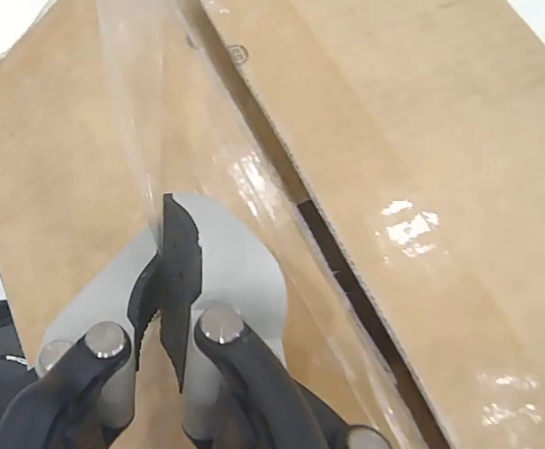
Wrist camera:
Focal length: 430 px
Comparing the spot at column 214, row 334 and the spot at column 367, row 101, the smaller distance from the camera belongs to the spot at column 214, row 334.
The distance from the camera to the spot at column 291, row 82 is 182 mm.
The depth of the spot at column 229, row 97 is 174 mm.
Along the camera's viewing axis, the spot at column 525, row 306 is 163 mm out.
The distance from the camera to the spot at column 366, row 287 is 159 mm.
